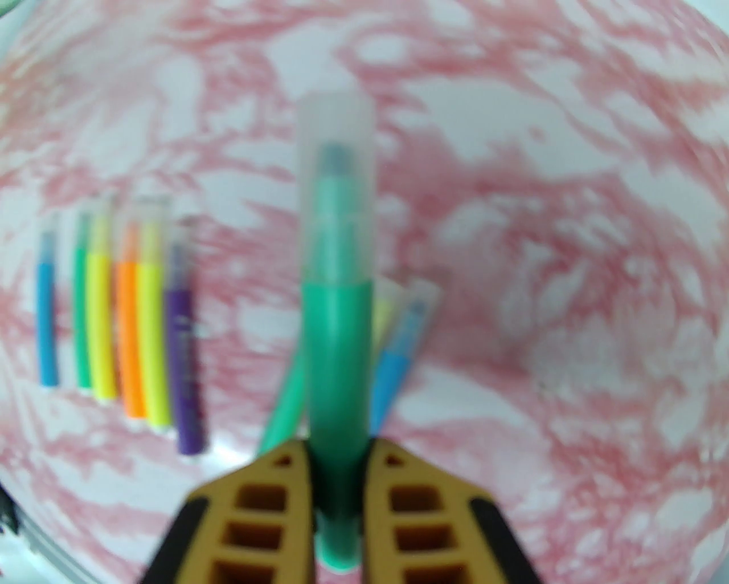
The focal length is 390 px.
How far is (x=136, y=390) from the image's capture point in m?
0.187

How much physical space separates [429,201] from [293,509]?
0.512 feet

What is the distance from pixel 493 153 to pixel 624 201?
0.085 meters

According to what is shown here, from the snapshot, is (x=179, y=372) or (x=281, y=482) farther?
(x=179, y=372)

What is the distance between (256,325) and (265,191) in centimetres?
7.1

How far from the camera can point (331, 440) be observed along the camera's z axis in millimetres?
77

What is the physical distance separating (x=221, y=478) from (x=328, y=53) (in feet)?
0.730

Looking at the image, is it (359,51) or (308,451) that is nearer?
(308,451)

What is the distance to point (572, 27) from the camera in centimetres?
17.7

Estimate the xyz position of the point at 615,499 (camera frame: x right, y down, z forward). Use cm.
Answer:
(16.5, 13.5, 14.6)

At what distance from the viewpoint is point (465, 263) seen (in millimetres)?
177

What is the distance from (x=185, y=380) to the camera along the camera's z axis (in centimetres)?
18.4

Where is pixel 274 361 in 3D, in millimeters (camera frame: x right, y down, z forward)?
(-34, 43, 188)

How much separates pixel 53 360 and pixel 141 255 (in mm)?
124

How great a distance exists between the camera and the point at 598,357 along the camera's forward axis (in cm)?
16.0

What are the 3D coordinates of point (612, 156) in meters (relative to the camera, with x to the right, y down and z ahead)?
(0.157, -0.069, 0.167)

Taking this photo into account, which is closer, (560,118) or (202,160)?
(560,118)

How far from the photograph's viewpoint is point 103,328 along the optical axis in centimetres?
20.0

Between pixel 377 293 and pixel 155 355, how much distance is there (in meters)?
0.124

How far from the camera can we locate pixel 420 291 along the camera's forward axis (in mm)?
180

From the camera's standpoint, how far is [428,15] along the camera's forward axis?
0.195 meters
